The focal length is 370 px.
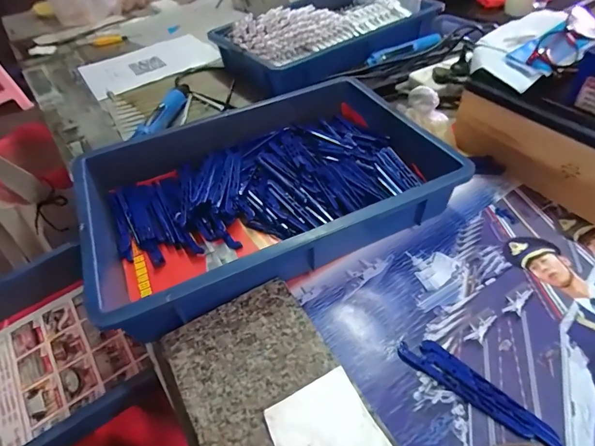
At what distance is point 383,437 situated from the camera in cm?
28.5

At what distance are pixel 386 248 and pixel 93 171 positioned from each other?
409 mm

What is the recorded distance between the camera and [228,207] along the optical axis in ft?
1.544

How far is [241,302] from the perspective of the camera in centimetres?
38.2

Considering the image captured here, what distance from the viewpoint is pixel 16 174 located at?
2.836 feet

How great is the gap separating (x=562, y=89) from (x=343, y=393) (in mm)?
396

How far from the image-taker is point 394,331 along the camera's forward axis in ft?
1.231

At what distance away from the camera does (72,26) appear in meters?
1.119

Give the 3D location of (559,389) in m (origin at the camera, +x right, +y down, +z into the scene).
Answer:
(0.232, 0.147, 0.327)

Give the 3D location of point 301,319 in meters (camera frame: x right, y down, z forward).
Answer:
(0.004, 0.095, 0.364)

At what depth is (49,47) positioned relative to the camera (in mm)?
1024

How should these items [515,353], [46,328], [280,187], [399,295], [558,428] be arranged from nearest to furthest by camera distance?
[558,428] → [515,353] → [399,295] → [280,187] → [46,328]

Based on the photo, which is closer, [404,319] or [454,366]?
[454,366]

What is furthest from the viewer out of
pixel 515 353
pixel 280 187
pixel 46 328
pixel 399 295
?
pixel 46 328

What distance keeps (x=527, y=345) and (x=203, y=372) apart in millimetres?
307

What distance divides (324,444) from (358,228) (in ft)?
0.662

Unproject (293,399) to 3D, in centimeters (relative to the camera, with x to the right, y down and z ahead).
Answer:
(-0.3, 14.6, 30.5)

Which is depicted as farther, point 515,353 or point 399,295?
point 399,295

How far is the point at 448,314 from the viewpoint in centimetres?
38.4

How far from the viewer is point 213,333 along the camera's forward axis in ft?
1.180

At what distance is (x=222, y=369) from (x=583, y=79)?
46.0cm

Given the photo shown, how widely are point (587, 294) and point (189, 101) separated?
703mm
